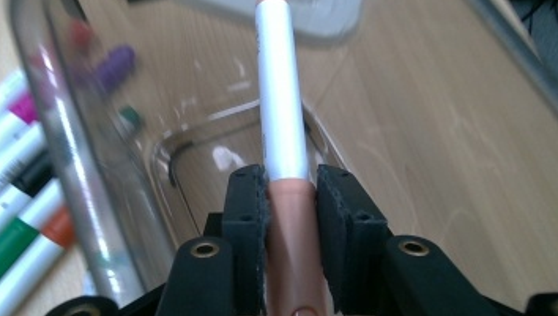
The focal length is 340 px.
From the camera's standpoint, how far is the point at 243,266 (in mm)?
70

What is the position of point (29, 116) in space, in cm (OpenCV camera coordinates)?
(-15.0, -2.5, 19.8)

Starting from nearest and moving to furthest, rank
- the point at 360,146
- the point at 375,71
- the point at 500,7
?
the point at 360,146, the point at 375,71, the point at 500,7

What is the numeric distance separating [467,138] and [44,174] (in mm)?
300

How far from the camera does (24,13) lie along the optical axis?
0.10m

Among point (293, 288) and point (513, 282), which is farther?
point (513, 282)

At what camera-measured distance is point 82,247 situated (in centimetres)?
8.0

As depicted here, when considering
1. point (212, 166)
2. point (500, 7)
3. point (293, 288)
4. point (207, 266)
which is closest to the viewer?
point (207, 266)

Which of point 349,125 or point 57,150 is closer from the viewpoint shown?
point 57,150

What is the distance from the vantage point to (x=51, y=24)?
0.324ft

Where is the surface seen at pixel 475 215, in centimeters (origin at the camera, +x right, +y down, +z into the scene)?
(14.3, 4.2, 25.6)

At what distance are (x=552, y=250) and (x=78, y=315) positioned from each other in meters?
0.32

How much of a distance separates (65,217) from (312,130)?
16.7 centimetres

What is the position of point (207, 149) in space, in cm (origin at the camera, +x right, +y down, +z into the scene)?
(-4.8, -0.6, 22.8)

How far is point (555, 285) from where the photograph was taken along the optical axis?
25.0 cm

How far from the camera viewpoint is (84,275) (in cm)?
18.5

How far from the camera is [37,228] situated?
177 mm

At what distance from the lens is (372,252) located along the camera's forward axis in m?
0.07

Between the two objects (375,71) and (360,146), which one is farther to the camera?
(375,71)

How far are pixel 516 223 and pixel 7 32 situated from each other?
39.1cm

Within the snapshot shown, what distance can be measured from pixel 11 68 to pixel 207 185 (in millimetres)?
153

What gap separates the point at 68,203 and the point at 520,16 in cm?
178.8

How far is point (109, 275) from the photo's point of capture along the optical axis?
75 mm
